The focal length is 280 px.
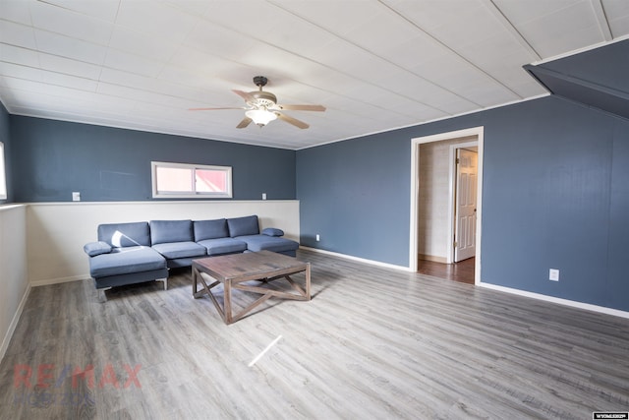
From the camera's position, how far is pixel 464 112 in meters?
3.83

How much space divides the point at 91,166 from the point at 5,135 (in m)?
0.97

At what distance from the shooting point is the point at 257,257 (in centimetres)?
357

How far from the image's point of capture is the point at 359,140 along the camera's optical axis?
5301 mm

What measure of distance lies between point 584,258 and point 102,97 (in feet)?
18.4

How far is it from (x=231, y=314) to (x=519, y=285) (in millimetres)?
3428

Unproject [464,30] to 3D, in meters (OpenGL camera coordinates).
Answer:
(1.05, 1.25, -1.96)

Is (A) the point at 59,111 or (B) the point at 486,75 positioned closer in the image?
(B) the point at 486,75

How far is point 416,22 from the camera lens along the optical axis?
1859 millimetres

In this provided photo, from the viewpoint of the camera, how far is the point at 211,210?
5438mm

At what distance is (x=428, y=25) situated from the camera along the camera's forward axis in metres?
1.89

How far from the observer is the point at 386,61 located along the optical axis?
93.9 inches

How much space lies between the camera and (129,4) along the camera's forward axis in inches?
66.2

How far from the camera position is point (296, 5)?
1.69 metres

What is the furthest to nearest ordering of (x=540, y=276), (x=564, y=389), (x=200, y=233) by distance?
(x=200, y=233) > (x=540, y=276) > (x=564, y=389)

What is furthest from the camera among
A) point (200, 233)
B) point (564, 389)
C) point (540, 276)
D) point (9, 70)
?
point (200, 233)

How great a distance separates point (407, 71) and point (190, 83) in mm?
2117

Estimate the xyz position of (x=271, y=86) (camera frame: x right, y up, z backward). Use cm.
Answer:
(-44, 128, -290)

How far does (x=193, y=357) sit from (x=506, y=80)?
378cm

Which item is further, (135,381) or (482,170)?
(482,170)

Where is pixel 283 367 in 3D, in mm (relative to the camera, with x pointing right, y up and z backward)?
(-224, -1135, -2029)

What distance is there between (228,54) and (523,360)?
327cm
